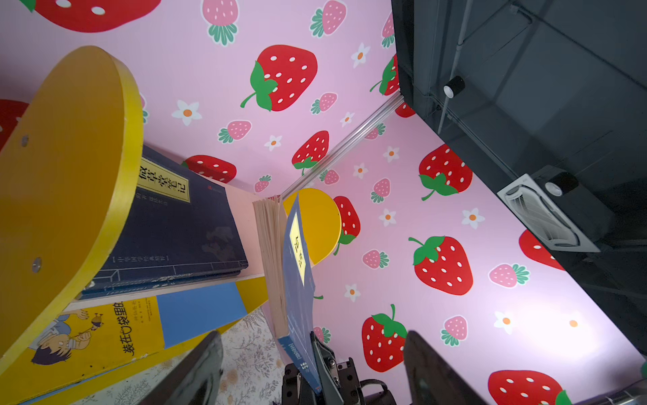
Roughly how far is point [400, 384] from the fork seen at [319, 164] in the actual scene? There isn't a fork in this view.
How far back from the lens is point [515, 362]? I'd say 65.3 centimeters.
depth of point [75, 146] The depth is 17.6 centimeters.
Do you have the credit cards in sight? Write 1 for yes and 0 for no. 0
